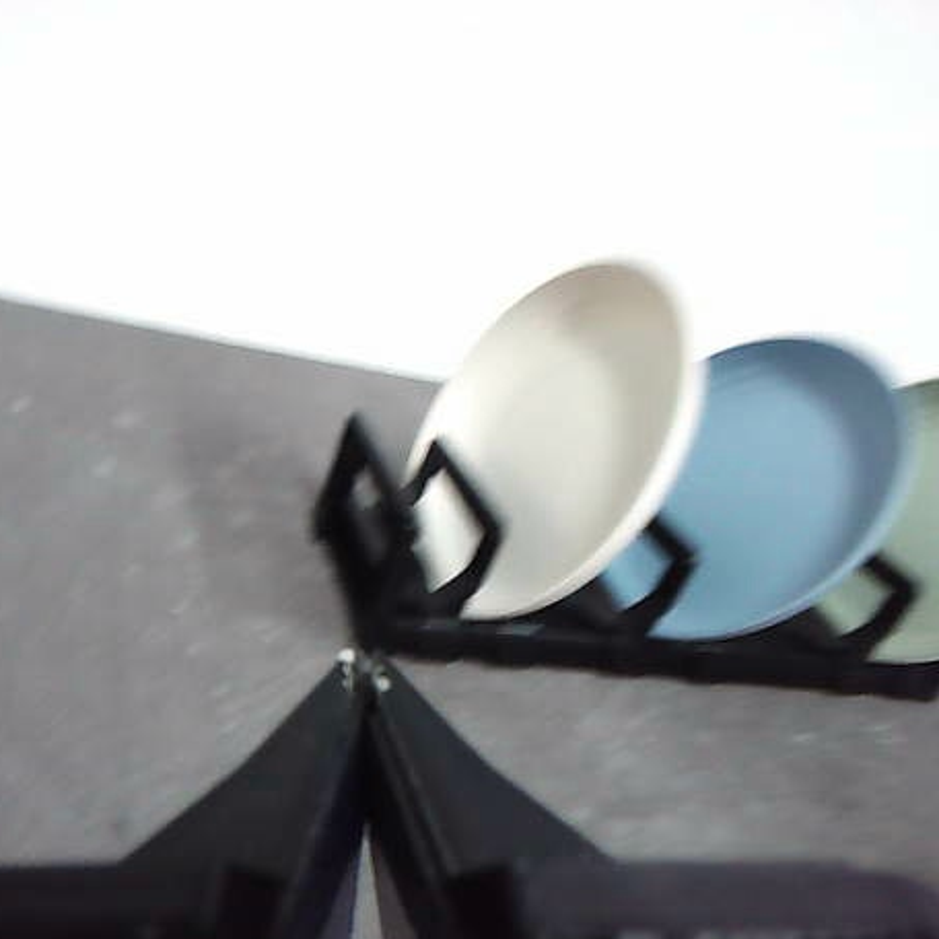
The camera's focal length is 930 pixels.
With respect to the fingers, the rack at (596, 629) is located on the right.
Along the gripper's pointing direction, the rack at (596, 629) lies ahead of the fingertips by 34.9 cm.
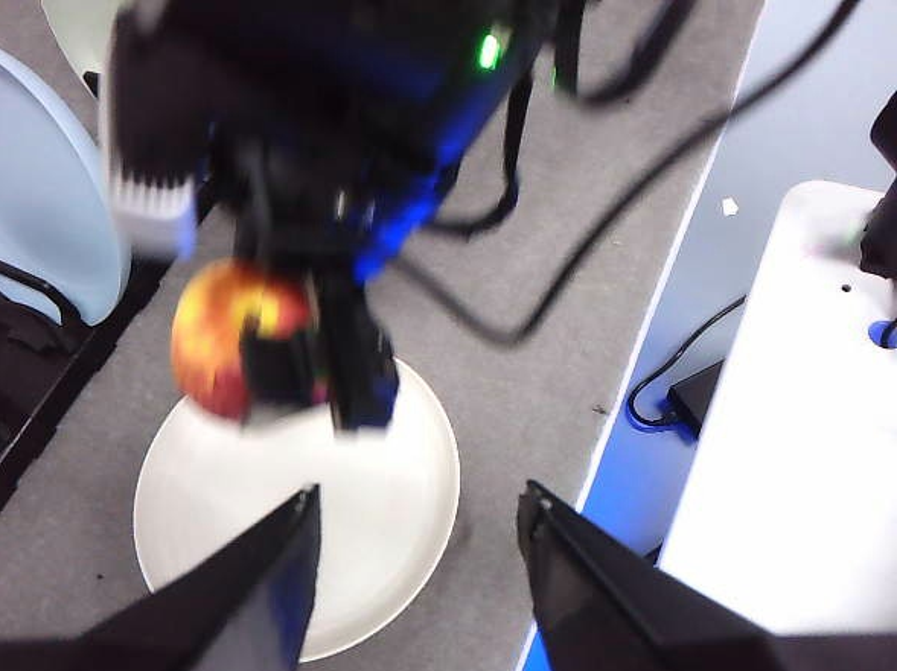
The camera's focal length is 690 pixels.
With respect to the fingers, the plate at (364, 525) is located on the left.
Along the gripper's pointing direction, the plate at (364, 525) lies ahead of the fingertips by 24.9 cm.
